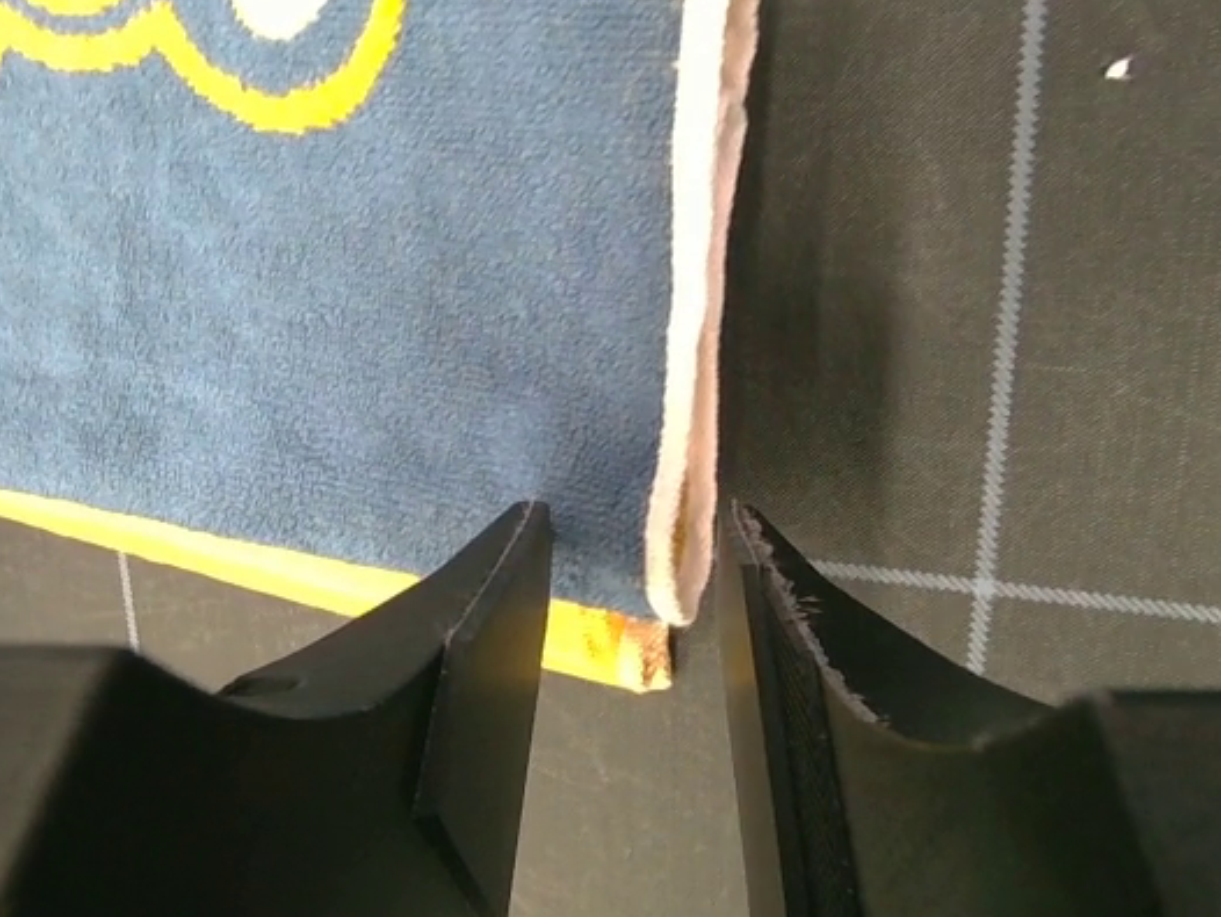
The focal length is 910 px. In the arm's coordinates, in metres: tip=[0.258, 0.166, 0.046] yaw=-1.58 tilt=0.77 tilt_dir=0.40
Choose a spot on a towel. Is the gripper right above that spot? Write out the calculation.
Towel: pixel (314, 228)
Going straight down, the gripper lands at: (637, 527)
Offset right in the picture ≈ -0.065 m
Offset up in the picture ≈ 0.049 m
Picture right, in the arm's axes = (cos(yaw), sin(yaw)) = (cos(-1.58), sin(-1.58)) = (-0.009, -1.000)
Picture up, in the arm's axes = (-sin(yaw), cos(yaw)) = (1.000, -0.009)
Move = offset right × picture right + offset up × picture up = -0.065 × (-0.009, -1.000) + 0.049 × (1.000, -0.009) = (0.050, 0.065) m
Target = tip + move = (0.258, 0.166) + (0.050, 0.065) = (0.308, 0.231) m
Distance to move = √(0.050² + 0.065²) = 0.082 m
Lined up (within 0.02 m)? 0.082 ≥ 0.02, so no
